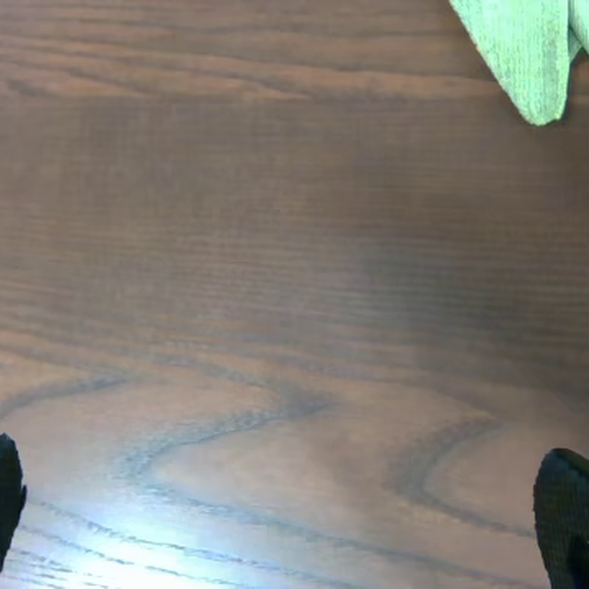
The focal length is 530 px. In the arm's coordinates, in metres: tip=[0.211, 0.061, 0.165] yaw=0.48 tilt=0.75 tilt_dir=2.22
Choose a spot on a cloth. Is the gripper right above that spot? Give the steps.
Cloth: pixel (529, 33)
Going straight down, the gripper lands at: (332, 472)
Error right in the image ≈ 0.111 m
Error up in the image ≈ 0.217 m
Image right, in the arm's axes = (cos(yaw), sin(yaw)) = (cos(0.48), sin(0.48)) = (0.887, 0.462)
Image up, in the arm's axes = (-sin(yaw), cos(yaw)) = (-0.462, 0.887)
Move = error right · image right + error up · image up = 0.111 · (0.887, 0.462) + 0.217 · (-0.462, 0.887) = (-0.002, 0.244) m
Target = tip + move = (0.211, 0.061) + (-0.002, 0.244) = (0.209, 0.305) m
Length of the move = √((-0.002)² + 0.244²) = 0.244 m
Lined up (within 0.02 m)? 0.244 ≥ 0.02, so no
